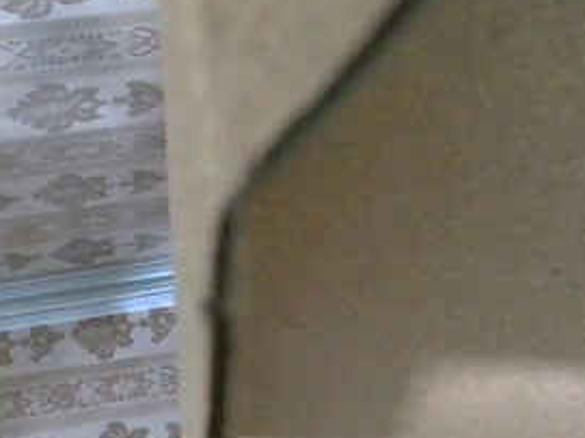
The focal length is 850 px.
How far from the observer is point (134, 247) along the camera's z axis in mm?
889

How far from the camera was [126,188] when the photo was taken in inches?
29.66

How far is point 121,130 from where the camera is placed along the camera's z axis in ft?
2.161

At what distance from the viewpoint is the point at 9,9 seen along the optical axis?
0.498m

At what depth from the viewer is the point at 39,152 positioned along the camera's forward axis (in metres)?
0.661

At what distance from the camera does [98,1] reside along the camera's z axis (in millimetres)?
511

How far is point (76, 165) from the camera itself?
694 mm

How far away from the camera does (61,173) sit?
70.0cm
